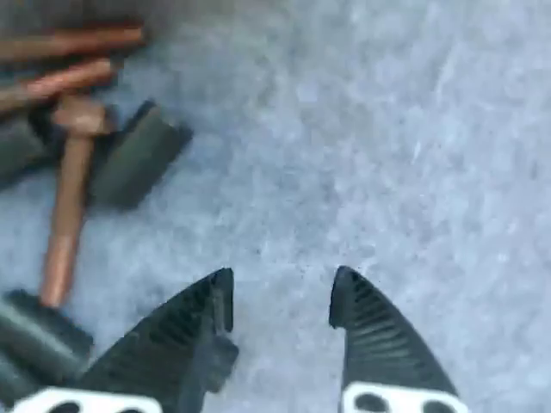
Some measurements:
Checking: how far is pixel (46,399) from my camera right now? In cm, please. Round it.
around 8 centimeters

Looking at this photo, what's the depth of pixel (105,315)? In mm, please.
around 150 millimeters

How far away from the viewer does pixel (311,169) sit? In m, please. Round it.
around 0.14 meters

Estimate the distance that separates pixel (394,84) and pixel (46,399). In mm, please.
around 127 millimeters

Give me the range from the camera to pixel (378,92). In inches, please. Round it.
around 5 inches

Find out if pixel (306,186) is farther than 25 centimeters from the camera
no

